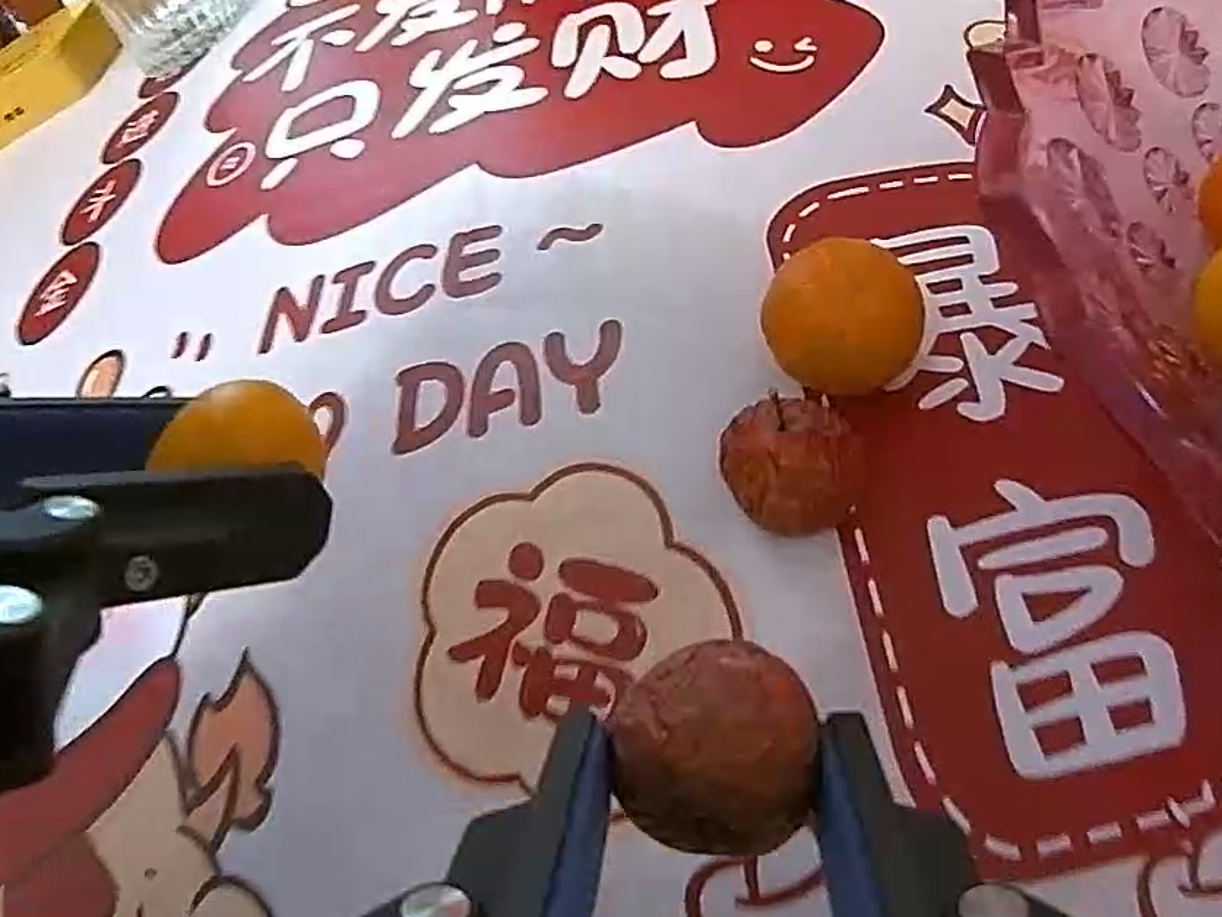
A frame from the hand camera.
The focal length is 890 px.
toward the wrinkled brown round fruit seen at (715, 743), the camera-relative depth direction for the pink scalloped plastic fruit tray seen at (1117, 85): closer
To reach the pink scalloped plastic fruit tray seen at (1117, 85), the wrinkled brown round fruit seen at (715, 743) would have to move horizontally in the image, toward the right.
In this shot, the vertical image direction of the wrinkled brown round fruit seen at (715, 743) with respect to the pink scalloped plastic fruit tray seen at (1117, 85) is down.
